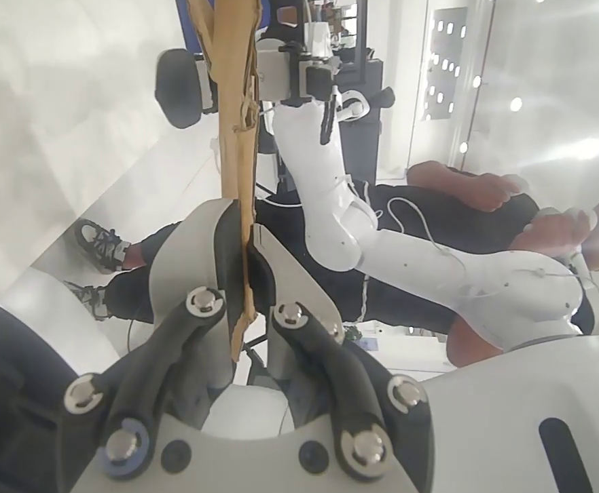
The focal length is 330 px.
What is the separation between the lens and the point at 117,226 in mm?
1286

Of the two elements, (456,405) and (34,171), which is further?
(456,405)

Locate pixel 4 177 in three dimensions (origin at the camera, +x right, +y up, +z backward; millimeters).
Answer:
(-217, 51, -203)

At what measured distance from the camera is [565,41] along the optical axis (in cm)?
449.8

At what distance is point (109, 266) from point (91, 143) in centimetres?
99.0

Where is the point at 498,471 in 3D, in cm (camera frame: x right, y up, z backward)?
(17.2, -19.4, -30.0)

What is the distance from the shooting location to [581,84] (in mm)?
4400

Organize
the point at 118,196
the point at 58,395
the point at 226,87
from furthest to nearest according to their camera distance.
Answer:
the point at 118,196 > the point at 58,395 > the point at 226,87

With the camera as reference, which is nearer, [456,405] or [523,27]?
[456,405]

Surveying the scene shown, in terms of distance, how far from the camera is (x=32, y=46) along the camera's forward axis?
0.723 ft

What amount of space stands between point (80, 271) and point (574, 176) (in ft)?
19.35

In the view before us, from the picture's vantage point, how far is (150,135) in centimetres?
40.8

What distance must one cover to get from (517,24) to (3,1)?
278.13 inches

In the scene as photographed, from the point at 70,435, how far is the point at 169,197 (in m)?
1.84

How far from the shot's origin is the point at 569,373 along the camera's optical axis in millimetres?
334

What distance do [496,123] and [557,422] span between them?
6.89 m

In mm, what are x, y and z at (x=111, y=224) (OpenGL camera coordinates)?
(-781, 92, -1252)

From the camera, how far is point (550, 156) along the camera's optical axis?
5047 mm

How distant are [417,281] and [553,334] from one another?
181mm

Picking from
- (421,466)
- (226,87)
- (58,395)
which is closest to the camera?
(421,466)

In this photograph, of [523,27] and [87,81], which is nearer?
[87,81]

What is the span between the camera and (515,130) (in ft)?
18.28

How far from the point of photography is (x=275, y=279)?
0.358 ft
